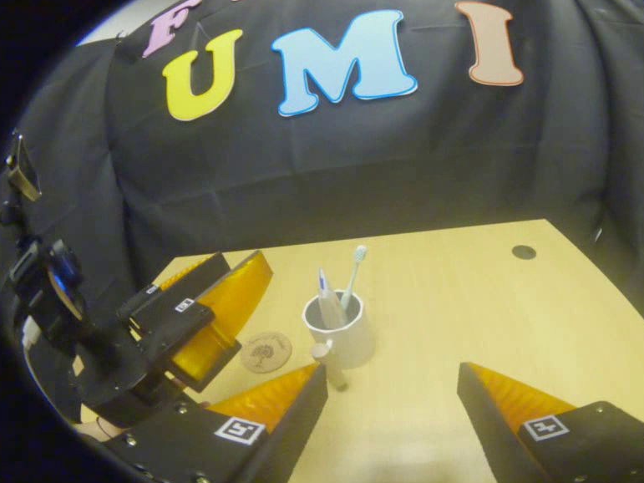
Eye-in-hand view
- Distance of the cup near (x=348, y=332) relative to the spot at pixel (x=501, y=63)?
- 696mm
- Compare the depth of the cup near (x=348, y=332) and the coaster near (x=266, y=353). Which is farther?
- the coaster
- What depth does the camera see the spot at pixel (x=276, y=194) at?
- 736mm
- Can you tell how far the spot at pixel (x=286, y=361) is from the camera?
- 362mm
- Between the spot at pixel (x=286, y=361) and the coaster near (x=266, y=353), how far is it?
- 41mm
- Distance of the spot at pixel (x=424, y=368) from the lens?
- 289mm
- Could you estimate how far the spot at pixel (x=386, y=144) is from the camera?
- 585mm
